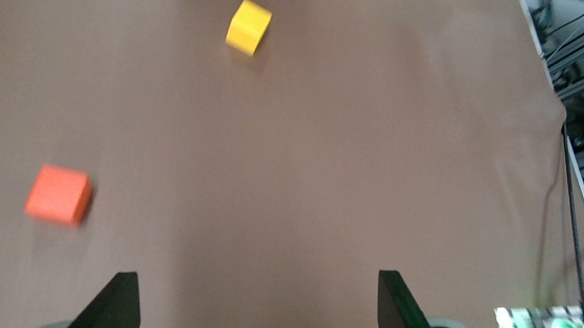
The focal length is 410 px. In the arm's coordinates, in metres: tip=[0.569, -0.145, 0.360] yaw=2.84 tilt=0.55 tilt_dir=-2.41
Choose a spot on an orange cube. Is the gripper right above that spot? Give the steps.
Orange cube: pixel (60, 195)
Spot straight below the gripper: (189, 285)
Offset right in the image ≈ -0.150 m
Offset up in the image ≈ 0.095 m
Image right, in the arm's axes = (cos(yaw), sin(yaw)) = (cos(2.84), sin(2.84)) = (-0.955, 0.297)
Image up, in the arm's axes = (-sin(yaw), cos(yaw)) = (-0.297, -0.955)
Move = offset right × image right + offset up × image up = -0.150 × (-0.955, 0.297) + 0.095 × (-0.297, -0.955) = (0.115, -0.135) m
Goal = tip + move = (0.569, -0.145) + (0.115, -0.135) = (0.684, -0.280) m
Length of the move = √(0.115² + (-0.135)²) = 0.177 m
Lined up (within 0.02 m)? 0.177 ≥ 0.02, so no
